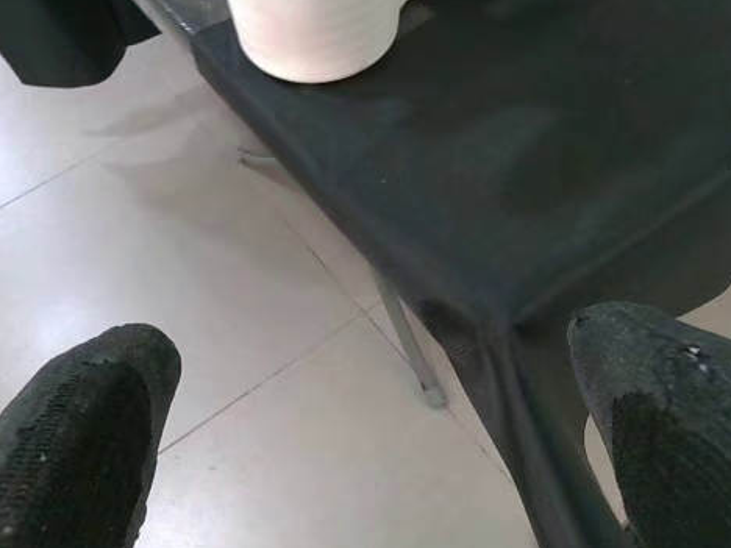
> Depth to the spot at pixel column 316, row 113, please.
It's roughly 26.6 cm from the lens.
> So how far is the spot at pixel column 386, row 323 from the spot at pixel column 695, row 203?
Estimated: 75.8 cm.
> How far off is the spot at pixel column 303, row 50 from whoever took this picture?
Close to 26.0 cm.
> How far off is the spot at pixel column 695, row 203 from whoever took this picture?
Looks like 23.9 cm.
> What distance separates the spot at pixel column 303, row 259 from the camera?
104.9 cm from the camera.
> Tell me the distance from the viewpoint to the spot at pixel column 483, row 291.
Its depth is about 22.3 cm.
